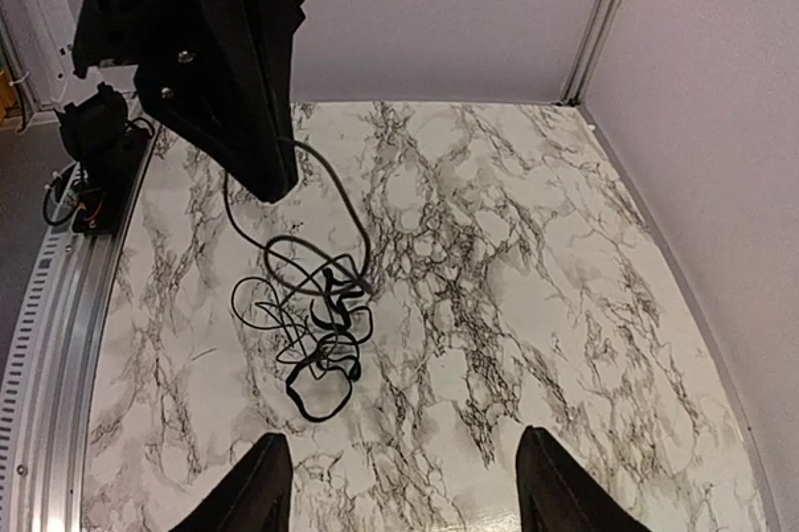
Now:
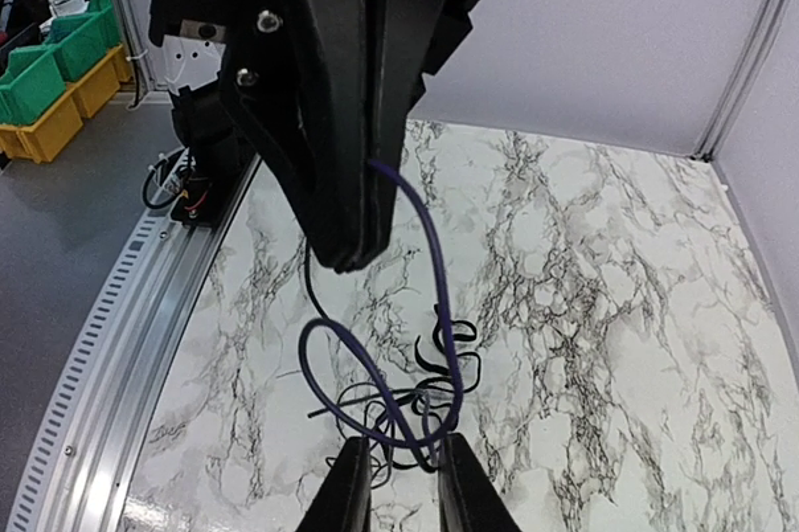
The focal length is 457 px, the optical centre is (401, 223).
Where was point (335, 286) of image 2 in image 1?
[231, 268]
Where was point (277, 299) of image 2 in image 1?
[180, 289]
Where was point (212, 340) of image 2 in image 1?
[129, 337]
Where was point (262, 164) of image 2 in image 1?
[151, 166]
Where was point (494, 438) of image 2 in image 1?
[397, 381]
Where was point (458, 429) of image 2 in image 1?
[362, 377]
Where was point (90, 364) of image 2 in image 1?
[23, 383]
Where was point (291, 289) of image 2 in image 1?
[192, 277]
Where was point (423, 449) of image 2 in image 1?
[334, 400]
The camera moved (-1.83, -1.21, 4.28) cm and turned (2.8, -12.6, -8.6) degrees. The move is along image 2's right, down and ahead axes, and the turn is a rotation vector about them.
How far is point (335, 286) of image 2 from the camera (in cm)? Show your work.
In image 1: (231, 268)
Lens distortion: too large to triangulate
Depth ≈ 46.9 cm
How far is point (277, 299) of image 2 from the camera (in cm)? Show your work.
In image 1: (180, 289)
Lens distortion: too large to triangulate
Depth ≈ 45.4 cm
